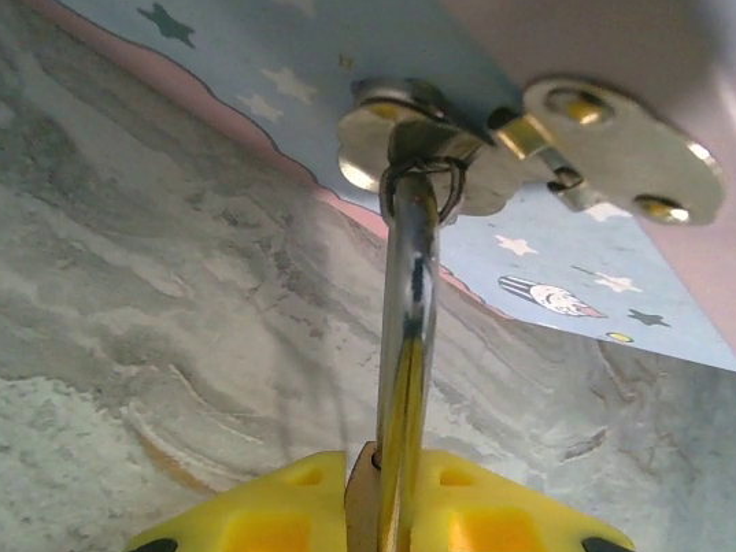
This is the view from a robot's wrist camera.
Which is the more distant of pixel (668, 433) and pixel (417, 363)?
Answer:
pixel (668, 433)
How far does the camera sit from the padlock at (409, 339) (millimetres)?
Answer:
61 mm
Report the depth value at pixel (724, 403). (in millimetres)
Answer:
260 mm
